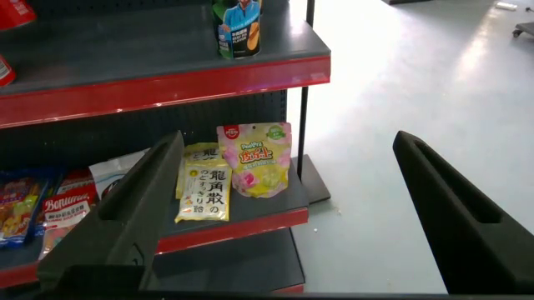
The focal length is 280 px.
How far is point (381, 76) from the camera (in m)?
2.22
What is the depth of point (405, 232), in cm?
130.6
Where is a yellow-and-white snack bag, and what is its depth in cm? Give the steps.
Pixel: (203, 184)
Endpoints: (184, 193), (229, 195)
Apparent span = sqrt((229 - 184)^2 + (195 - 193)^2) = 45 px
Real span ≈ 11.8 cm
Depth = focal length * real span / apparent span = 280 * 11.8 / 45 = 73.4 cm
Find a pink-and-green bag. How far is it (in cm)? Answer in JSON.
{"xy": [254, 157], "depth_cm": 66.8}
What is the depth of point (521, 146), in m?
1.70
